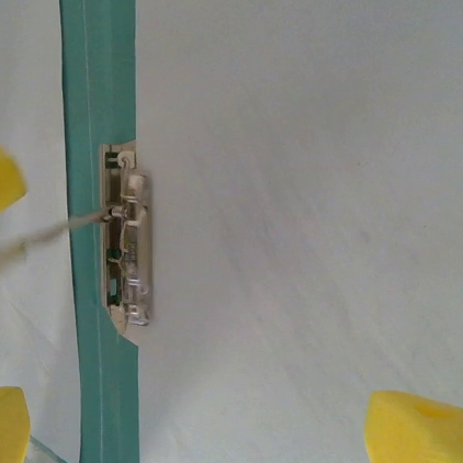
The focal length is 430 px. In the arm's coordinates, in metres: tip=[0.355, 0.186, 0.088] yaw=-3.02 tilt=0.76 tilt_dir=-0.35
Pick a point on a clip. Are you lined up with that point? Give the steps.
Clip: at (125, 237)
Where the gripper would land, going straight down: (337, 330)
Gap right in the image ~ -0.103 m
Gap up in the image ~ 0.027 m
Image right, in the arm's axes = (cos(yaw), sin(yaw)) = (cos(-3.02), sin(-3.02)) = (-0.993, -0.121)
Image up, in the arm's axes = (-sin(yaw), cos(yaw)) = (0.121, -0.993)
Move = gap right * image right + gap up * image up = -0.103 * (-0.993, -0.121) + 0.027 * (0.121, -0.993) = (0.106, -0.014) m
New position = tip + move = (0.355, 0.186) + (0.106, -0.014) = (0.461, 0.172) m
Length of the move = sqrt(0.106**2 + (-0.014)**2) = 0.107 m
Lined up (within 0.02 m)? 0.107 >= 0.02, so no
